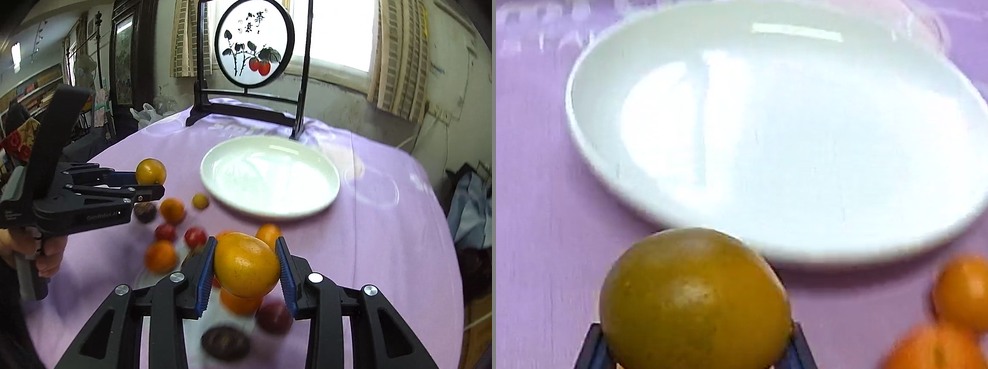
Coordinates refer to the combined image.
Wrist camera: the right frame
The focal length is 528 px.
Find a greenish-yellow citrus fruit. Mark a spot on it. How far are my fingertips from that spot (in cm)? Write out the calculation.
Where the fingertips would meet: at (691, 347), depth ≈ 13.1 cm
Greenish-yellow citrus fruit: at (695, 306), depth ≈ 9.8 cm
Ahead = object depth - fingertip depth = 9.8 - 13.1 = -3.3 cm
Right of the fingertips ≈ 0.1 cm
Down from the fingertips ≈ -1.6 cm
Straight-line distance = √(ahead² + right² + down²) = √((-3.3)² + 0.1² + (-1.6)²) = 3.7 cm
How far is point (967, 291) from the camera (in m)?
0.208
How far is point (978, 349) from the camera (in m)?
0.181
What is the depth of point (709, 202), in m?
0.265
